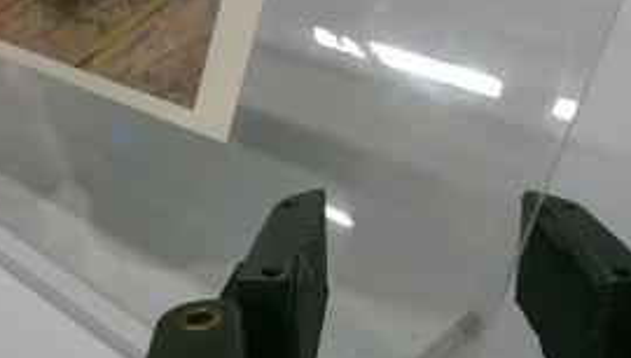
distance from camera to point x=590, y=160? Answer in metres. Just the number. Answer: 0.191
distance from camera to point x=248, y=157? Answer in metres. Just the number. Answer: 0.228
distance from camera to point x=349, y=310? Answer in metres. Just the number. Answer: 0.172
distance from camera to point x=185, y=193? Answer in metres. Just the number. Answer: 0.223
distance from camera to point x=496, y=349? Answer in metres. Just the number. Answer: 0.151
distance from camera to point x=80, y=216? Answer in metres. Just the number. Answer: 0.224
